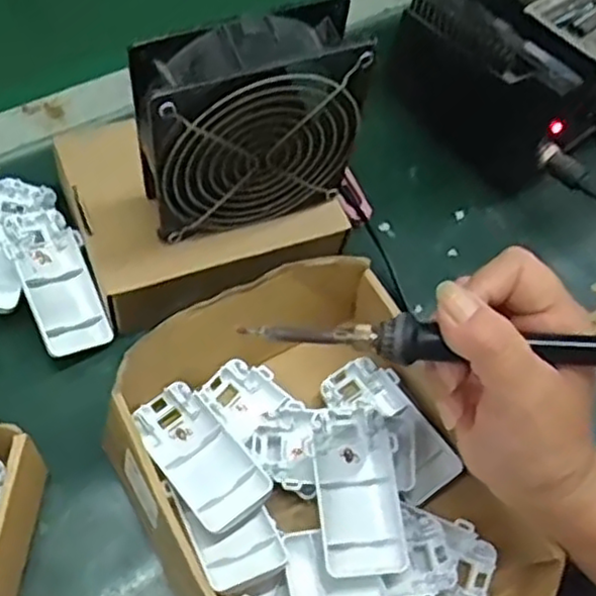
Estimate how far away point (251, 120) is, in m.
0.377
